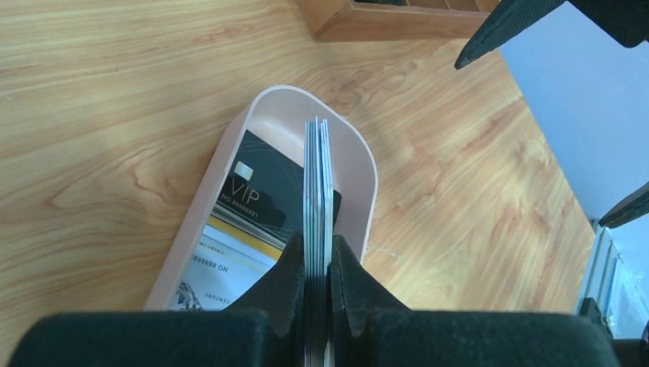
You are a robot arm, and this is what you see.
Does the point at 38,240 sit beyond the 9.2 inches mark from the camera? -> no
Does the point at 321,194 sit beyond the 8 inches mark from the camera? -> no
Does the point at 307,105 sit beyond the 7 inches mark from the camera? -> yes
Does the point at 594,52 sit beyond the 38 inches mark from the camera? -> no
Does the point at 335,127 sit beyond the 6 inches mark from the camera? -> yes
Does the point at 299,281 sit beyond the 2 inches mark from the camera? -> yes
